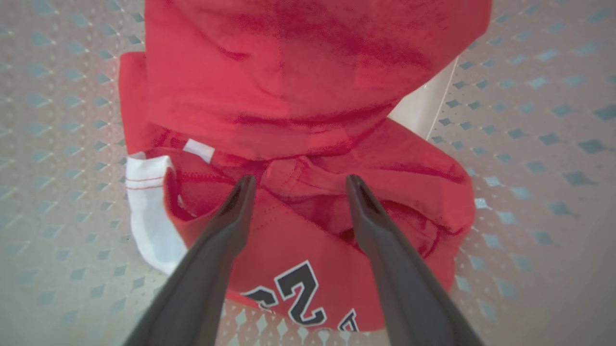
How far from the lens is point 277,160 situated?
126mm

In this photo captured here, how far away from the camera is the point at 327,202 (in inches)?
5.03

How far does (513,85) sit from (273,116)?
11.7 cm

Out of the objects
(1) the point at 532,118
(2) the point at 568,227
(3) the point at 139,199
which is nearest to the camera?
(2) the point at 568,227

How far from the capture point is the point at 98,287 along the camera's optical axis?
115 millimetres

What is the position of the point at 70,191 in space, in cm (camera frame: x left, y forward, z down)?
(12.1, 11.6, 1.4)

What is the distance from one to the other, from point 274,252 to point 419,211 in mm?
73

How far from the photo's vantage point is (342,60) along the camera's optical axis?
0.103 meters

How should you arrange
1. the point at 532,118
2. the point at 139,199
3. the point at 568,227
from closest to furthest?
the point at 568,227 → the point at 532,118 → the point at 139,199

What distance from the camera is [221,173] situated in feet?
0.441

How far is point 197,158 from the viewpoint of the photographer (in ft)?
0.447

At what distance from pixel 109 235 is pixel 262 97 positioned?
0.120 meters

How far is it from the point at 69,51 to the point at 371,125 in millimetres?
147

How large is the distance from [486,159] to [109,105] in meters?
0.204

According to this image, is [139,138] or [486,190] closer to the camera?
[486,190]

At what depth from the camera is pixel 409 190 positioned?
0.116 meters

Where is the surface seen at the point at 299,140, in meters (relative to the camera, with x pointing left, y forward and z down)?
(0.004, 0.122, -0.013)

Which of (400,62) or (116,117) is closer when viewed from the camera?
(400,62)

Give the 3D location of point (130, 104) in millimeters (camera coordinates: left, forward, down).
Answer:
(100, 131, -35)

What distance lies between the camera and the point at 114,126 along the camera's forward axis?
5.34 inches

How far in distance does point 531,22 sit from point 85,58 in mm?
214

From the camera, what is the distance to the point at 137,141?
0.135 m

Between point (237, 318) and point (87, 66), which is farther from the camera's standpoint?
point (237, 318)
